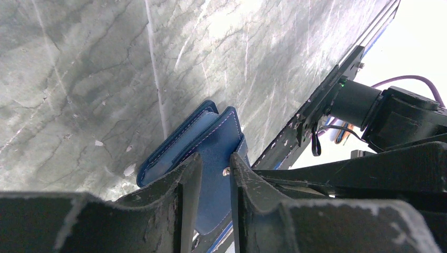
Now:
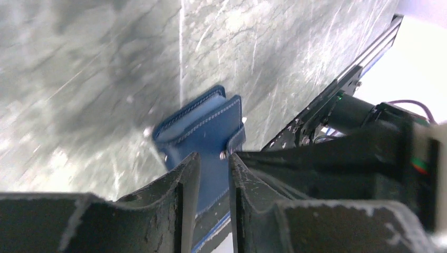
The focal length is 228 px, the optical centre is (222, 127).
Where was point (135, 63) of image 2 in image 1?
[98, 101]
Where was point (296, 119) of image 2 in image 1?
[297, 115]
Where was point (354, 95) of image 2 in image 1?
[356, 77]
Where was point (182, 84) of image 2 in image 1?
[163, 111]
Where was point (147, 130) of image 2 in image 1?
[128, 170]
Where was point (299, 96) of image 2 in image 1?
[299, 90]
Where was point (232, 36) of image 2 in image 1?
[218, 44]
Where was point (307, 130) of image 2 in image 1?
[309, 124]
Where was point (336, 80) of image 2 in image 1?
[337, 66]
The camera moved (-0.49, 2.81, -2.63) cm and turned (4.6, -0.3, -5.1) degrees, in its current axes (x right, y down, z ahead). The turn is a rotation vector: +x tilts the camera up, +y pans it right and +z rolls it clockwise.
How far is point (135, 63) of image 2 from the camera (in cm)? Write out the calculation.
In image 1: (98, 101)
Lens distortion: small
With the camera's turn undone = (98, 101) rotated by (-4.6, 0.3, 5.1) degrees = (102, 109)
Parallax in y = 109 - 63 = 46 px
Pixels from centre = 109 - 127 = -18 px
Depth = (focal length * move down - pixels from centre * move ahead) / parallax = (228 * 2.81 - (-18) * (-2.63)) / 46 = (640.68 - 47.34) / 46 = 593.34 / 46 = 12.9 cm
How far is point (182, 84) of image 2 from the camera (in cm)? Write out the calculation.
In image 1: (163, 111)
Lens distortion: small
With the camera's turn undone = (163, 111) rotated by (-4.6, 0.3, 5.1) degrees = (165, 124)
Parallax in y = 124 - 84 = 40 px
Pixels from centre = 124 - 127 = -3 px
Depth = (focal length * move down - pixels from centre * move ahead) / parallax = (228 * 2.81 - (-3) * (-2.63)) / 40 = (640.68 - 7.89) / 40 = 632.79 / 40 = 15.8 cm
